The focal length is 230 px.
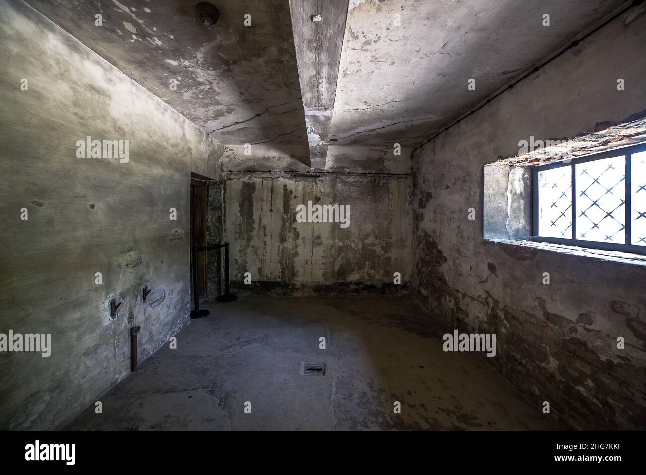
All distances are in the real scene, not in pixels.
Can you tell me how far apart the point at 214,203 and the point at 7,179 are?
9.97 ft

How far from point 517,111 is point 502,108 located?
0.20 metres

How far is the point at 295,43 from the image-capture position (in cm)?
129

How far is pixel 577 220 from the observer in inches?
76.8

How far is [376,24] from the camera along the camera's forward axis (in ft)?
5.12

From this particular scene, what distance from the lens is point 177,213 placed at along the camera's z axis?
9.73 feet

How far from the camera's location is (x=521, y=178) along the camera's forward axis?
248cm

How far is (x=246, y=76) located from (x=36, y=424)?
9.92 ft

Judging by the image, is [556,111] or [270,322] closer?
[556,111]

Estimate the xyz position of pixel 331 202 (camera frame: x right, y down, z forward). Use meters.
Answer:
(0.16, -0.65, 4.44)

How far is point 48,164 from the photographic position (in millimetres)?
1564

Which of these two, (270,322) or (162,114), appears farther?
(270,322)

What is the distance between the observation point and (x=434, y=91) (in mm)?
2361

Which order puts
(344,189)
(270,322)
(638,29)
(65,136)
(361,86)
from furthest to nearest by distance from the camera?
(344,189), (270,322), (361,86), (65,136), (638,29)

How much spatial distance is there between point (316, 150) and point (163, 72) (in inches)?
70.4

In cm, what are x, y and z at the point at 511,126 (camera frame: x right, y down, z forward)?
(173, -101, 215)

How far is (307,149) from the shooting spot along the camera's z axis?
170 inches

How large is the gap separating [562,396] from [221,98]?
160 inches

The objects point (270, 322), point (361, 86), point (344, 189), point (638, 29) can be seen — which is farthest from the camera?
point (344, 189)

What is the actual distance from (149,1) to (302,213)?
3.25 metres

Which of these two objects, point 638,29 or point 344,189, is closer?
point 638,29

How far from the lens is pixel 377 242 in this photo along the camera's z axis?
448 centimetres
